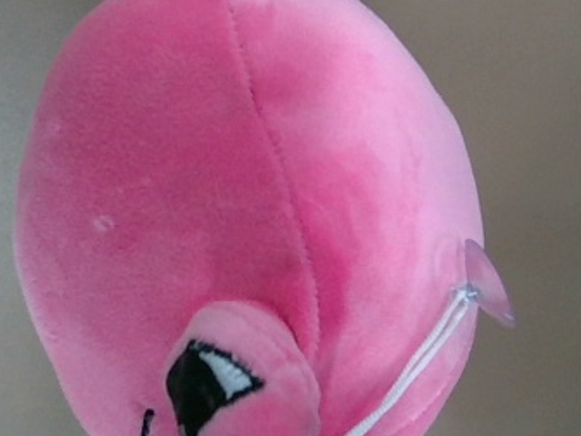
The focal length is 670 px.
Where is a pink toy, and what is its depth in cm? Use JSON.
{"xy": [256, 270], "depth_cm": 13.7}
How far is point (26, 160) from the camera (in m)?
0.151
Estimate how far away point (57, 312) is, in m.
0.151
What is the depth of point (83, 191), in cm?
14.6
